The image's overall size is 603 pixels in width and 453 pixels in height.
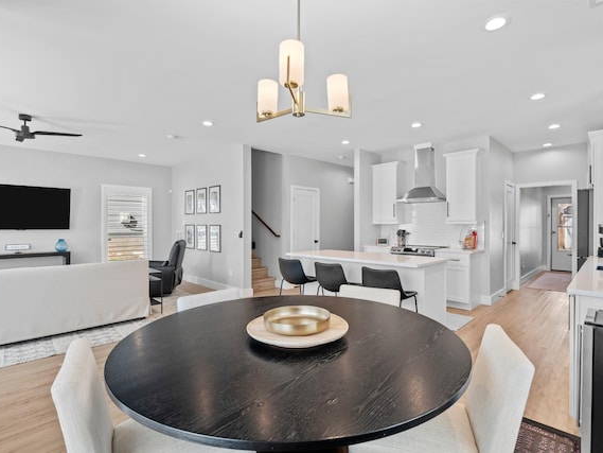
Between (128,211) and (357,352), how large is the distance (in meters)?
7.20

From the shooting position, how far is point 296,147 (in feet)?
19.3

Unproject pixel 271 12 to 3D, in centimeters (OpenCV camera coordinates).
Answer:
(-19, -137, 208)

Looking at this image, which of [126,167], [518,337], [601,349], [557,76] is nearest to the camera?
[601,349]

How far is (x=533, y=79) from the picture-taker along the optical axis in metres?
2.99

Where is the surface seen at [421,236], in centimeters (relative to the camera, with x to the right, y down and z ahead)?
(216, 17, 580)

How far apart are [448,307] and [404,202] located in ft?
5.88

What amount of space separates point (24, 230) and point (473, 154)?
25.8 ft

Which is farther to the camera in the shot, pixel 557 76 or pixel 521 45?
pixel 557 76

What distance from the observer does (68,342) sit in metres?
3.48

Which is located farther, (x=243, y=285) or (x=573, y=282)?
(x=243, y=285)

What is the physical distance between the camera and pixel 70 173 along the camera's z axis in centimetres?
644

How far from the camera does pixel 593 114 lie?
12.6 feet

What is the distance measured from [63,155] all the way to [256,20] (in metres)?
6.02

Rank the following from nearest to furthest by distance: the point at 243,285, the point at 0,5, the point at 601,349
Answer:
the point at 601,349
the point at 0,5
the point at 243,285

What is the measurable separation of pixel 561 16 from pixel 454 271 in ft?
11.5

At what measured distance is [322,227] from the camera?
23.1 ft

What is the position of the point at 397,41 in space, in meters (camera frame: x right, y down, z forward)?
(0.73, -1.39, 2.42)

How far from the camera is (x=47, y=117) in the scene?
4230mm

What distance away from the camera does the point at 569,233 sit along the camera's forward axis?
836 centimetres

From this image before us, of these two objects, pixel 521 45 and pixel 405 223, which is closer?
pixel 521 45

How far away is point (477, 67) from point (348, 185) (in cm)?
499

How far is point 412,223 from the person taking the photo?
5919mm
